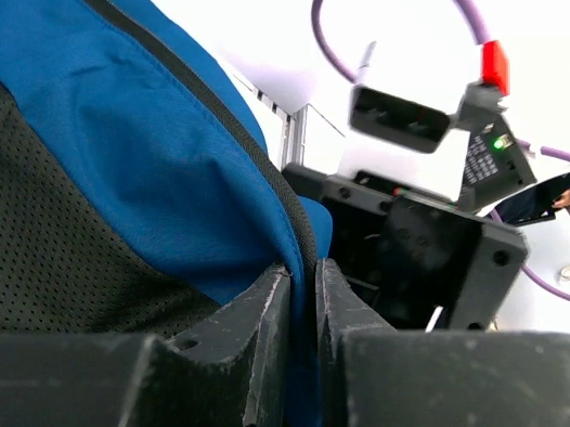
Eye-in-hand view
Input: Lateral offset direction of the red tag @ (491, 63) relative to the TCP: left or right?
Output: Right.
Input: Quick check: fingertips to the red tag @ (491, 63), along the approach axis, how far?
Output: 7.3 centimetres.
